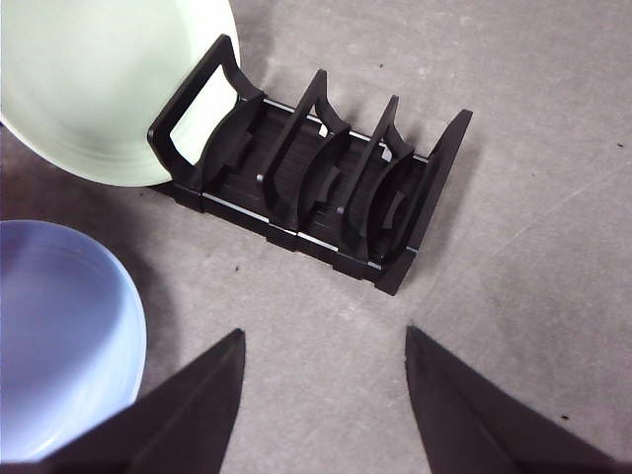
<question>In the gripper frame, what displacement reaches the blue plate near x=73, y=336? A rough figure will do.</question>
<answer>Left by 17 cm, down by 10 cm and forward by 16 cm.</answer>
